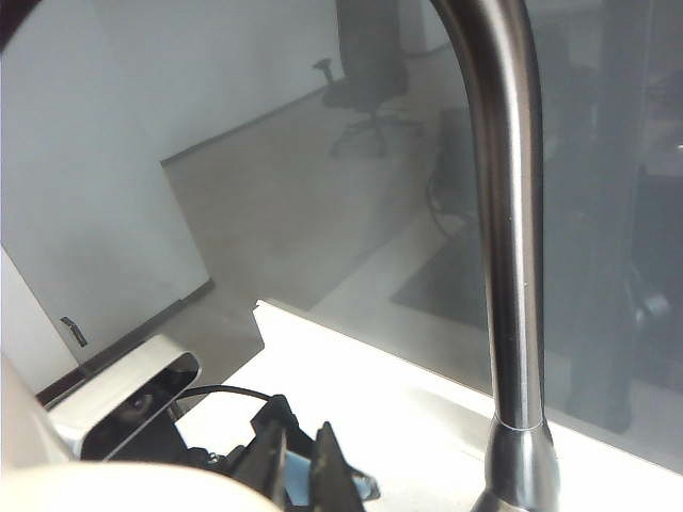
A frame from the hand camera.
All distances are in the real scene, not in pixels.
Q1. So how far is the point at 368,110 from the point at 117,285?
A1. 71.0 centimetres

Q2. So how far is the point at 195,187 from the point at 610,240?
A2. 39.7 centimetres

Q3. So how far is the point at 628,461 from the point at 31,273?
A3. 111.9 centimetres

Q4. Work out how far the point at 31,273 is from the camera's viewpoint.
A4. 103.1 centimetres

Q5. Which sits in front relative to the camera, the point at 628,461 or the point at 551,465?
A5. The point at 551,465

Q6. camera to the point at 117,285 distance pls
A6. 85.7 centimetres

Q7. Which one is less deep in the scene, the point at 610,240 or the point at 195,187?
A7. The point at 610,240

